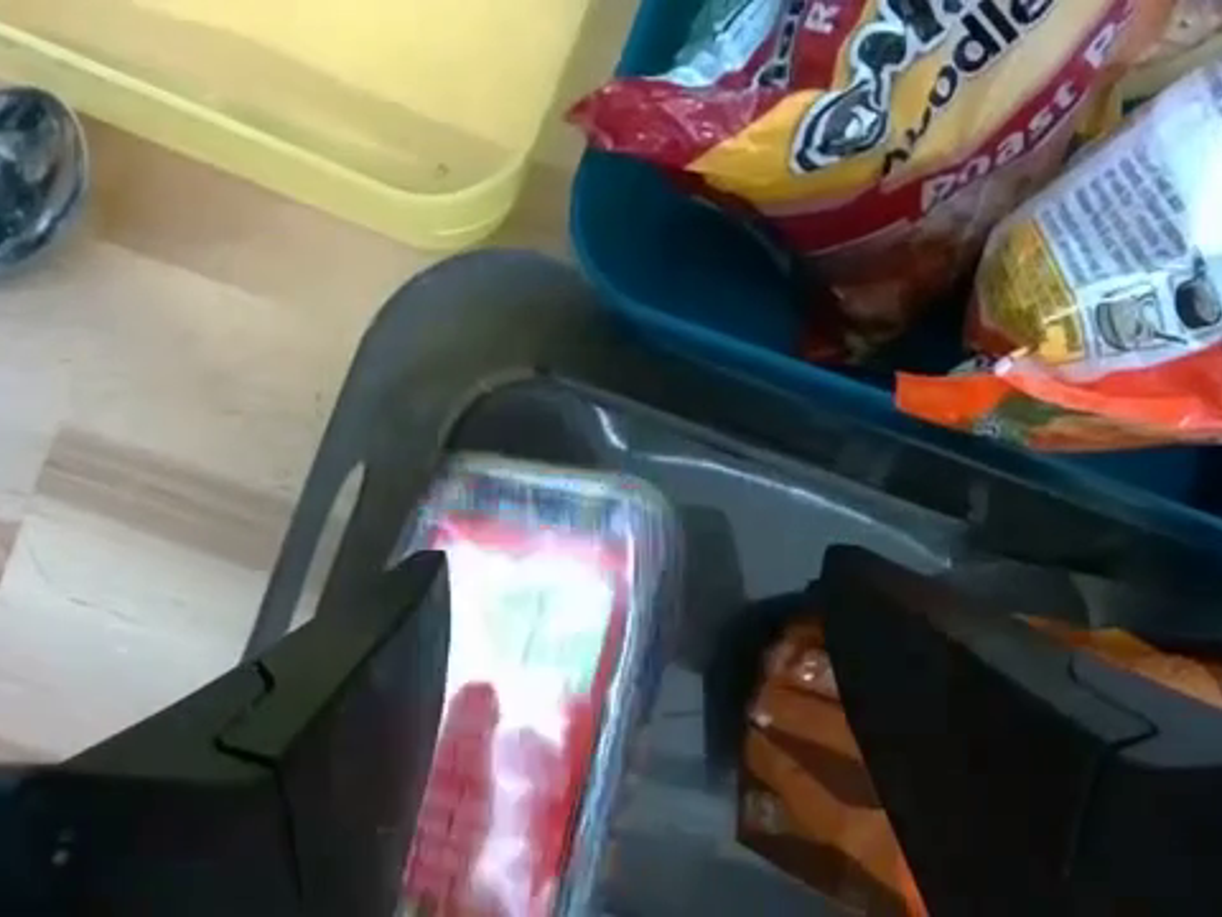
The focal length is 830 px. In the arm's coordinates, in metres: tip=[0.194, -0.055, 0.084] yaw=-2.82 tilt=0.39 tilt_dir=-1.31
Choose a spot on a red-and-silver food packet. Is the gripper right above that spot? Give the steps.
Red-and-silver food packet: at (525, 648)
Where the gripper would land: (610, 540)
Gap right in the image ≈ -0.019 m
Gap up in the image ≈ -0.016 m
Image right, in the arm's axes = (cos(yaw), sin(yaw)) = (cos(-2.82), sin(-2.82)) = (-0.949, -0.316)
Image up, in the arm's axes = (-sin(yaw), cos(yaw)) = (0.316, -0.949)
Move = gap right × image right + gap up × image up = -0.019 × (-0.949, -0.316) + (-0.016) × (0.316, -0.949) = (0.013, 0.021) m
Goal = tip + move = (0.194, -0.055) + (0.013, 0.021) = (0.207, -0.034) m
Length of the move = √(0.013² + 0.021²) = 0.025 m
Lined up (within 0.02 m)? 0.025 ≥ 0.02, so no
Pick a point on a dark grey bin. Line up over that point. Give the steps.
Dark grey bin: at (434, 322)
Where the gripper would land: (610, 540)
Gap right in the image ≈ -0.043 m
Gap up in the image ≈ 0.053 m
Image right, in the arm's axes = (cos(yaw), sin(yaw)) = (cos(-2.82), sin(-2.82)) = (-0.949, -0.316)
Image up, in the arm's axes = (-sin(yaw), cos(yaw)) = (0.316, -0.949)
Move = gap right × image right + gap up × image up = -0.043 × (-0.949, -0.316) + 0.053 × (0.316, -0.949) = (0.058, -0.037) m
Goal = tip + move = (0.194, -0.055) + (0.058, -0.037) = (0.252, -0.092) m
Length of the move = √(0.058² + (-0.037)²) = 0.069 m
Lined up before the move (within 0.02 m)? 0.069 ≥ 0.02, so no
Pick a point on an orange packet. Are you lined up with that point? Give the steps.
Orange packet: at (800, 739)
Where the gripper would land: (610, 540)
Gap right in the image ≈ 0.040 m
Gap up in the image ≈ -0.043 m
Image right, in the arm's axes = (cos(yaw), sin(yaw)) = (cos(-2.82), sin(-2.82)) = (-0.949, -0.316)
Image up, in the arm's axes = (-sin(yaw), cos(yaw)) = (0.316, -0.949)
Move = gap right × image right + gap up × image up = 0.040 × (-0.949, -0.316) + (-0.043) × (0.316, -0.949) = (-0.052, 0.028) m
Goal = tip + move = (0.194, -0.055) + (-0.052, 0.028) = (0.142, -0.027) m
Length of the move = √((-0.052)² + 0.028²) = 0.059 m
Lined up (within 0.02 m)? 0.059 ≥ 0.02, so no
